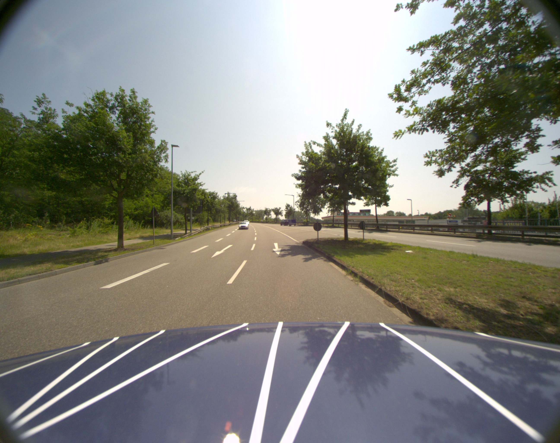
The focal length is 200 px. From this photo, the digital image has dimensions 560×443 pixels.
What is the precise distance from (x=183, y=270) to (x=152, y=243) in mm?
10768

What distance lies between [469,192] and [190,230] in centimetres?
3324

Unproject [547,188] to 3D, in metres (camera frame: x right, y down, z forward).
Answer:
(16.05, -2.14, 11.86)

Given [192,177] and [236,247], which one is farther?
[192,177]

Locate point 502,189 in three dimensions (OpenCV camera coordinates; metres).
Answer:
(14.61, -2.23, 12.99)

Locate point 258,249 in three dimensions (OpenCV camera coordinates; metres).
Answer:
(-1.38, 1.58, 12.16)

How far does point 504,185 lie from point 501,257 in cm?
862

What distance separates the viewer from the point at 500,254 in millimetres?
8271

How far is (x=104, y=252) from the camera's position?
37.6 feet

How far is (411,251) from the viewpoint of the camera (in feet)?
29.9

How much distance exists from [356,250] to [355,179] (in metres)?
3.99

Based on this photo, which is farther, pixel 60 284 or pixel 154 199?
pixel 154 199

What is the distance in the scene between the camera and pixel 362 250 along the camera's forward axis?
9891 mm

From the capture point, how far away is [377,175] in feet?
36.8

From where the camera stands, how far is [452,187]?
14662 millimetres

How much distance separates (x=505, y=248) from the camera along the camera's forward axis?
32.1ft

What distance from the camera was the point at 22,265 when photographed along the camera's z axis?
801 cm

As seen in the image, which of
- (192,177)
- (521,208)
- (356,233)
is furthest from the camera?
(521,208)

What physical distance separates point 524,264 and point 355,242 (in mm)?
6873

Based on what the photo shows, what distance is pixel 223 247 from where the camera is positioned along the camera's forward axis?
1395cm

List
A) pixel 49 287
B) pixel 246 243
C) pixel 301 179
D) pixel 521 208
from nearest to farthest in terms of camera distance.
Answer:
1. pixel 49 287
2. pixel 301 179
3. pixel 246 243
4. pixel 521 208

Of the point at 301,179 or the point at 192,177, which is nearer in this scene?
the point at 301,179

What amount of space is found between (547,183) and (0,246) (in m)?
32.6
